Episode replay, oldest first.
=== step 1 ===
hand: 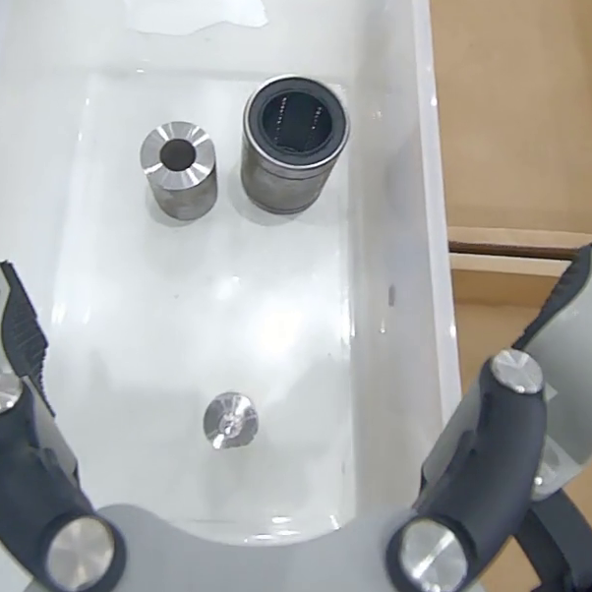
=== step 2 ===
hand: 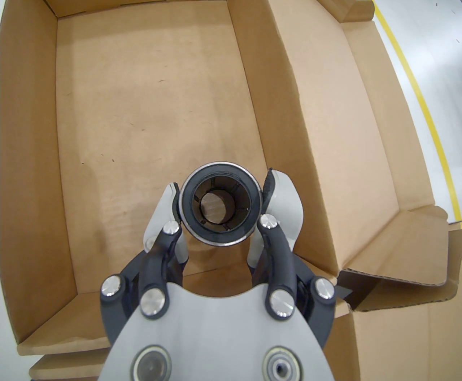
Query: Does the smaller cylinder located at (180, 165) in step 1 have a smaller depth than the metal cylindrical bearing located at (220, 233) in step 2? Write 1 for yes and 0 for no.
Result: 0
